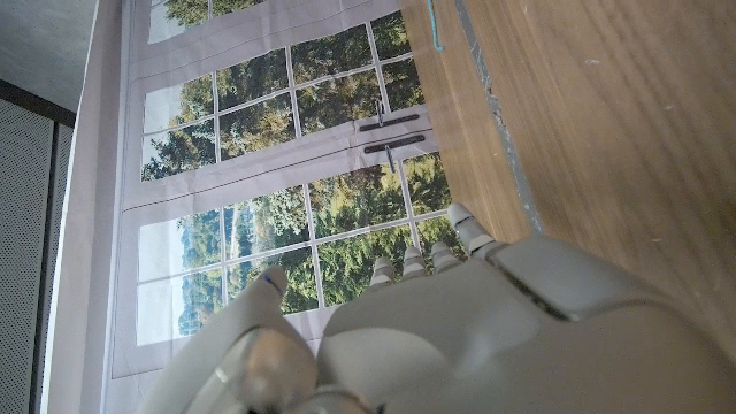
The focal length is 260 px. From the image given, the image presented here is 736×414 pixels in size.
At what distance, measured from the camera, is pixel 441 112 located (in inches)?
16.86

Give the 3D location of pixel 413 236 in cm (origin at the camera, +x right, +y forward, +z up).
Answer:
(9.8, 49.1, -4.0)

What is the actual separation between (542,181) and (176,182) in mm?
701

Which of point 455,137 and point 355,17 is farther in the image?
point 355,17

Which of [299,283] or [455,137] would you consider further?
[299,283]

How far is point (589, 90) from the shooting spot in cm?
13.4

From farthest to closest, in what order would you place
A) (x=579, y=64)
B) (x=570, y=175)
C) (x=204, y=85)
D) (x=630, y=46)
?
1. (x=204, y=85)
2. (x=570, y=175)
3. (x=579, y=64)
4. (x=630, y=46)

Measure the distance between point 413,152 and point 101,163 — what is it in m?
0.781

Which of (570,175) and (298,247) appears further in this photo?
(298,247)

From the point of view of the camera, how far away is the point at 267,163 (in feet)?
1.858

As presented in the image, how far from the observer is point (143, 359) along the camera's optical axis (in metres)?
0.518

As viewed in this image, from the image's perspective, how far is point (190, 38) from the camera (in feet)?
2.264

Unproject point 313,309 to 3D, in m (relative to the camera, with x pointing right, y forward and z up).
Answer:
(-0.094, 0.490, -0.170)

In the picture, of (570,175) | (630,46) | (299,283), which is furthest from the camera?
(299,283)

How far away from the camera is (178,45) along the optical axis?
0.693 metres

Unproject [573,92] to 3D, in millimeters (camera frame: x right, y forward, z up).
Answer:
(119, 144, 63)

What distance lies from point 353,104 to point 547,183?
452mm

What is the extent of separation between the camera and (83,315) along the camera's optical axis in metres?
0.561

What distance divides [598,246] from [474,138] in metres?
0.187

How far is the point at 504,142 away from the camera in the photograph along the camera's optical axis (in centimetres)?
23.5

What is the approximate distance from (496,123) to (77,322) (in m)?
0.864

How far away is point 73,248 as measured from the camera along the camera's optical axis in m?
0.601

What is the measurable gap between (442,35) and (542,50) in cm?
21.8
